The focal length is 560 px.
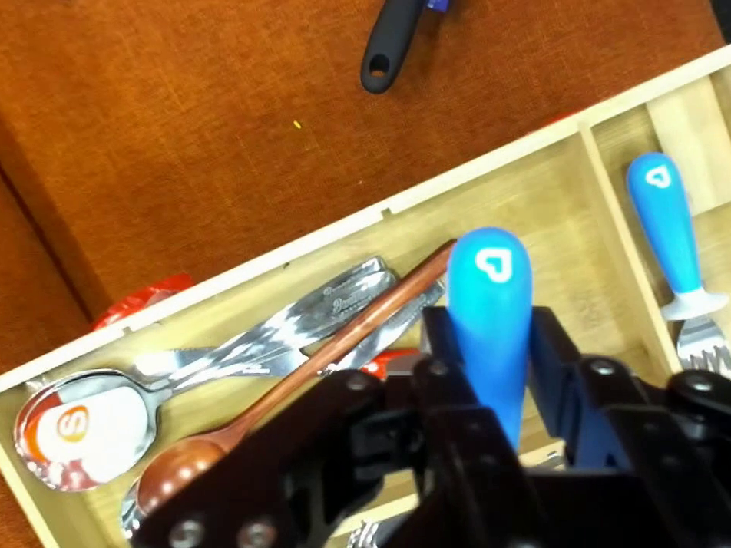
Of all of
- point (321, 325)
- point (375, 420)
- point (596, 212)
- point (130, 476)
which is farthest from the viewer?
point (130, 476)

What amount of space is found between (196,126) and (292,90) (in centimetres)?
8.1

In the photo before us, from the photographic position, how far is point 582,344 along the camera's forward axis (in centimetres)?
32.0

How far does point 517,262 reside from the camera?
0.528ft

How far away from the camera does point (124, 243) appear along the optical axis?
47.5 cm

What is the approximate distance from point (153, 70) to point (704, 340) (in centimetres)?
42.0

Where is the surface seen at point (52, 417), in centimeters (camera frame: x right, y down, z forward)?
(-18.4, 8.5, 34.1)

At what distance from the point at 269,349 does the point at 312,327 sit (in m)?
0.031

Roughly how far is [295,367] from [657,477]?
0.857 feet

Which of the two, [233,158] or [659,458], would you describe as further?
[233,158]

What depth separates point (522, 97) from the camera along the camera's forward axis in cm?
41.0

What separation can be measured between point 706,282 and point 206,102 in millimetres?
365

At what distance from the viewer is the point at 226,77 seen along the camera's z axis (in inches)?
17.09

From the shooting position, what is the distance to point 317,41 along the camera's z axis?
419mm

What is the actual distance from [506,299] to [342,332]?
17.2 cm

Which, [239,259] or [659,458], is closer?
[659,458]

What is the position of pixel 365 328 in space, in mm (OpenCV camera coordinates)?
(0, 30, 314)

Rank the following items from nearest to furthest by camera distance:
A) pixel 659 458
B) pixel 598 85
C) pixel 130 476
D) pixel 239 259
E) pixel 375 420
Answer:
pixel 659 458, pixel 375 420, pixel 130 476, pixel 598 85, pixel 239 259

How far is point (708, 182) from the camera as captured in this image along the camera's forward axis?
0.931 ft

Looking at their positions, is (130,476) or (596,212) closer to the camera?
(596,212)

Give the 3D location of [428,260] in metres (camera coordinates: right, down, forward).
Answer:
(0.034, -0.007, 0.304)

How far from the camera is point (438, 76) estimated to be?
0.413 metres

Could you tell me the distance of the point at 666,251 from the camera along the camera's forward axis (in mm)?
280
